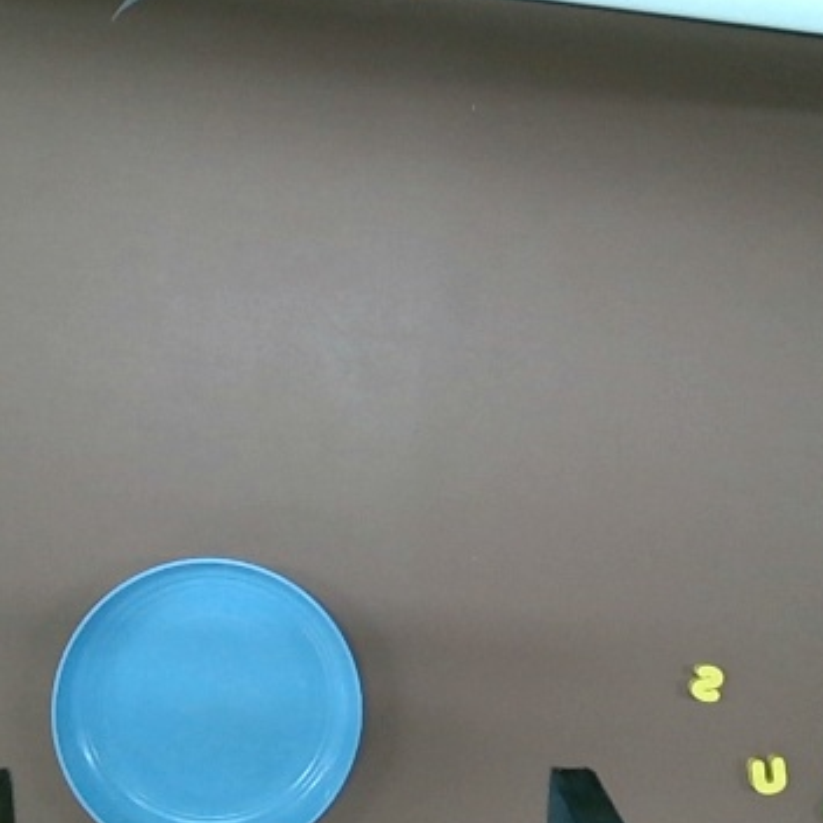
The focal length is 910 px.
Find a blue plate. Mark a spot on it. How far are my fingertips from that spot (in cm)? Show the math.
Where the fingertips would meet: at (284, 787), depth ≈ 16.4 cm
Blue plate: at (206, 686), depth ≈ 59.9 cm
Forward = object depth − fingertip depth = 59.9 − 16.4 = 43.5 cm
Right of the fingertips ≈ -7.9 cm
Down from the fingertips ≈ 9.7 cm
Straight-line distance = √(forward² + right² + down²) = √(43.5² + (-7.9)² + 9.7²) = 45.3 cm
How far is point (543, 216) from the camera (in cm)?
61.4
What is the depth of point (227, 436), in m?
0.606
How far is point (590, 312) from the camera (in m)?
0.615
